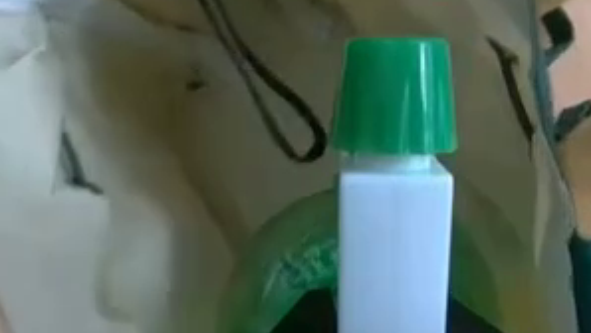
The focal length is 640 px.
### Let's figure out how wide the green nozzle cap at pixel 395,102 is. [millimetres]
about 14 mm

